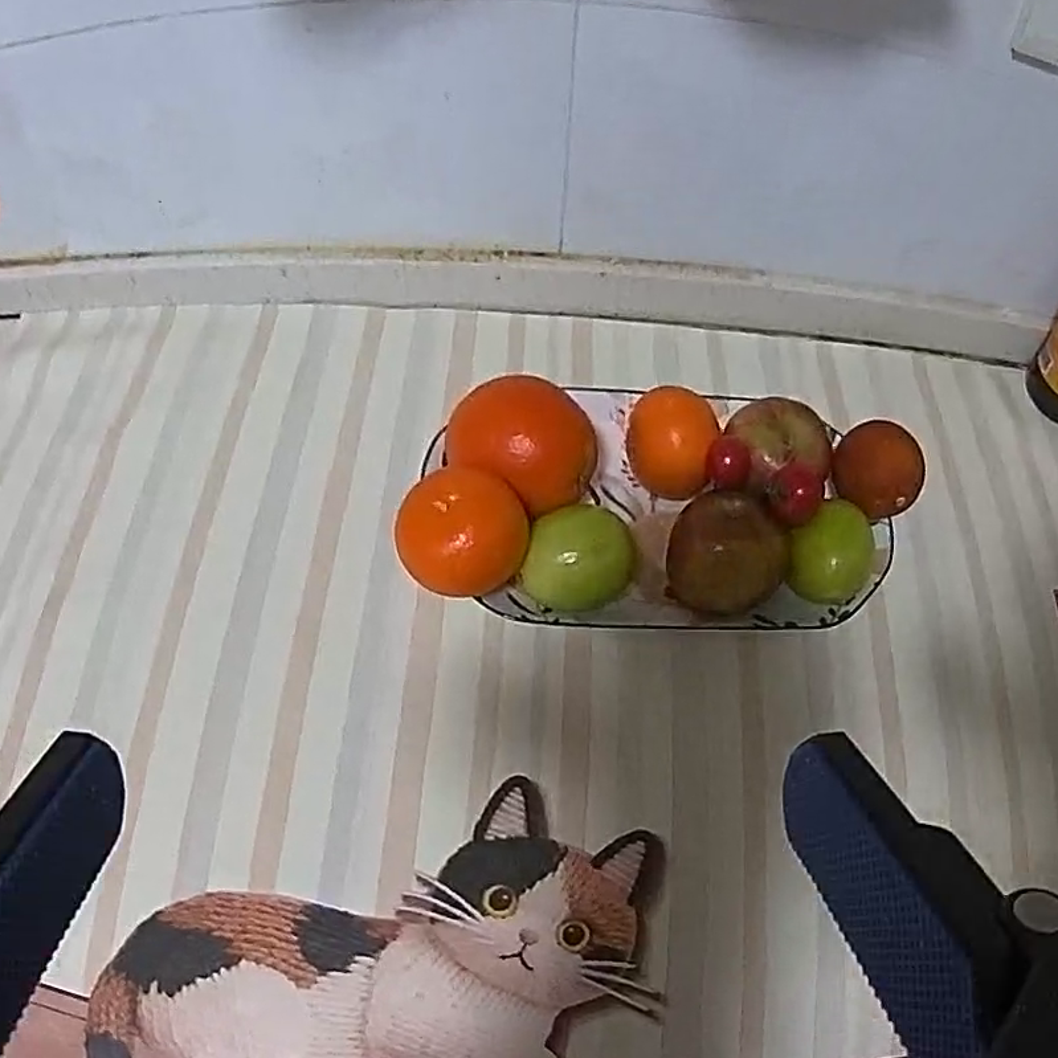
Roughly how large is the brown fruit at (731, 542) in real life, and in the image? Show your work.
True span ≈ 6.4 cm
Edge pixels: (696, 613), (753, 499)
Apparent span = sqrt((753 - 696)^2 + (613 - 499)^2) = 127 px
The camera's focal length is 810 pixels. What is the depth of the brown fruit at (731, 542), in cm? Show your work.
Depth = focal length * true span / apparent span = 810 * 6.4 / 127 = 40.8 cm
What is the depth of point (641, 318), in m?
0.55
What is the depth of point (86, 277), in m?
0.56
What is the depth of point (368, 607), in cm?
43.8
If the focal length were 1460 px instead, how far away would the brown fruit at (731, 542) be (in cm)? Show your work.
Depth = focal length * true span / apparent span = 1460 * 6.4 / 127 = 73.6 cm
